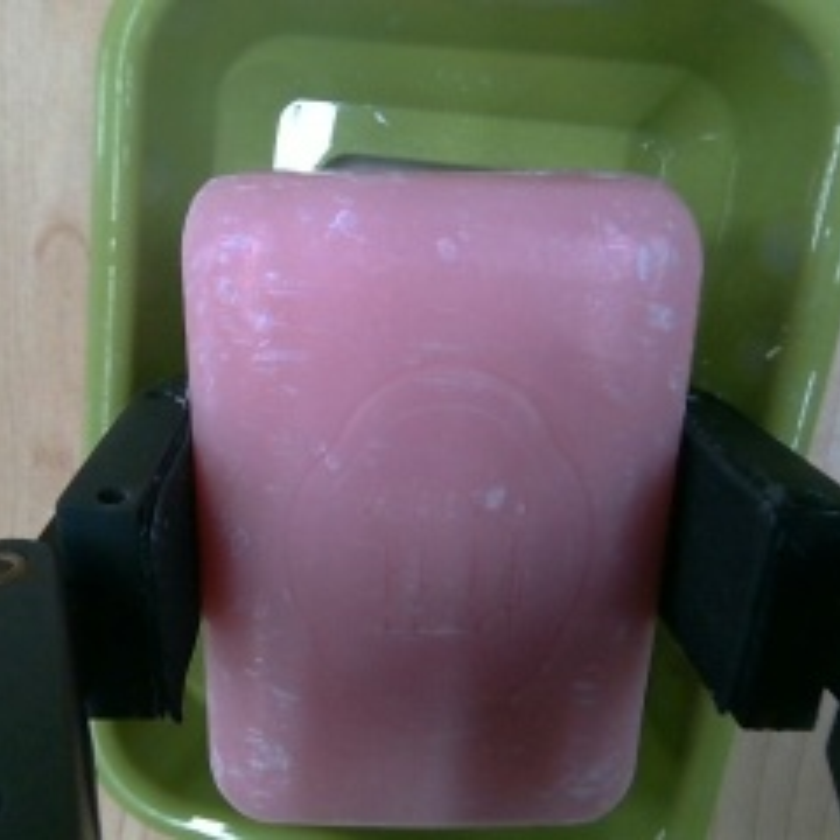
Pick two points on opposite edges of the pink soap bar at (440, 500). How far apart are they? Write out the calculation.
Real size ~ 4.6 cm
Endpoints: (201, 500), (666, 500)
Size in the image = 666 - 201 = 465 px
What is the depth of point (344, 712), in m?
0.076
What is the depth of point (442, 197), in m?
0.067
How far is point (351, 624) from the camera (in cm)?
7.4
